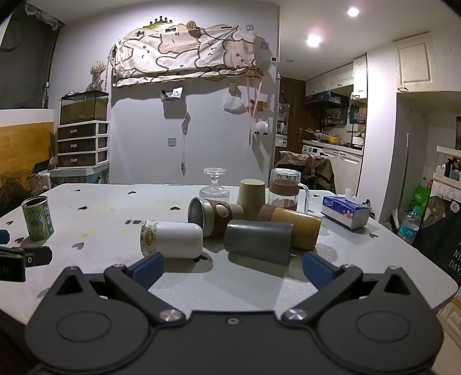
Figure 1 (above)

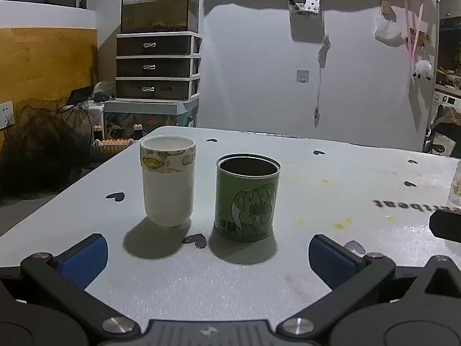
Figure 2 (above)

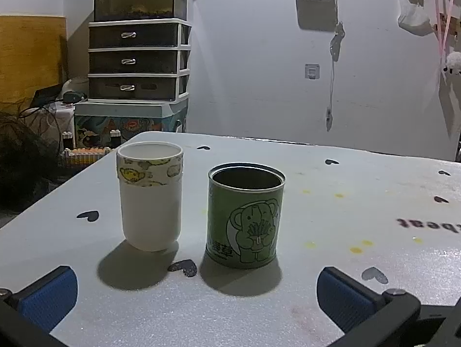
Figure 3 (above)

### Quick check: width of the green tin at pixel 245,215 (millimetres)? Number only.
68

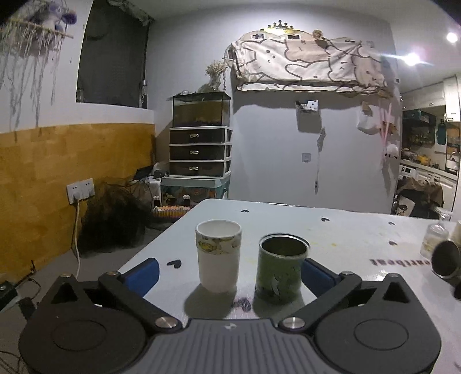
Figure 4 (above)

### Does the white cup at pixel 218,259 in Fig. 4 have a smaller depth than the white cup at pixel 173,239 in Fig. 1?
yes

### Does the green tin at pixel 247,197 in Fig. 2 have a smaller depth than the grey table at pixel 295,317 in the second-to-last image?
no

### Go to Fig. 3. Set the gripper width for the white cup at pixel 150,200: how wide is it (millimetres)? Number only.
59

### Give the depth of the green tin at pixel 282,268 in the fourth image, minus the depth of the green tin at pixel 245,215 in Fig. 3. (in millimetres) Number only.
-53

